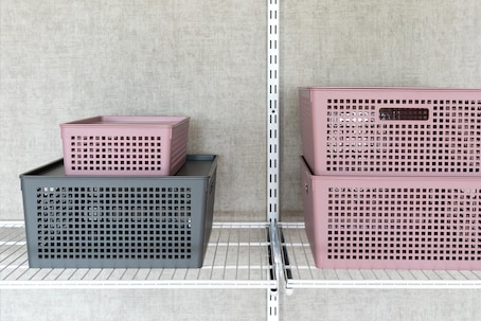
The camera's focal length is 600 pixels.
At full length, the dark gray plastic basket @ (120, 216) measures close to 32 centimeters.
